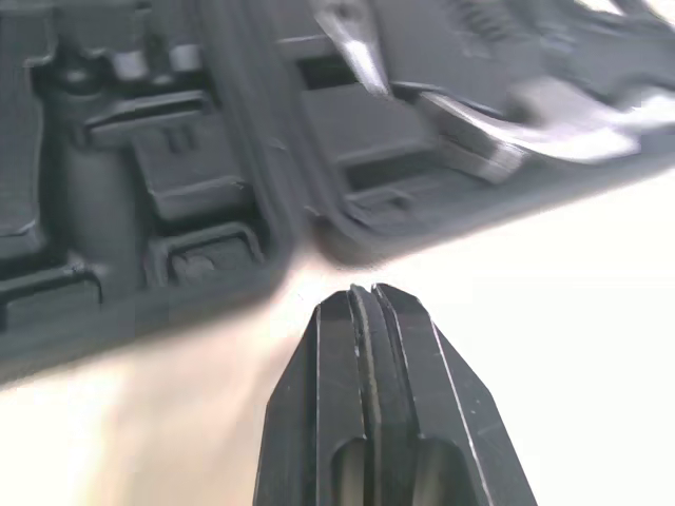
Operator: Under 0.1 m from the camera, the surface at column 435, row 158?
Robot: no
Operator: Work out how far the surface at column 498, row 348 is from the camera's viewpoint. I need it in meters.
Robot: roughly 0.135 m
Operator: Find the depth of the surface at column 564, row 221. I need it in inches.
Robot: roughly 6.4 in
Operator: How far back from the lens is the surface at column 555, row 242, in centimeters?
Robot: roughly 15.7 cm
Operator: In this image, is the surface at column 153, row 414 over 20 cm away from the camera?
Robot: no
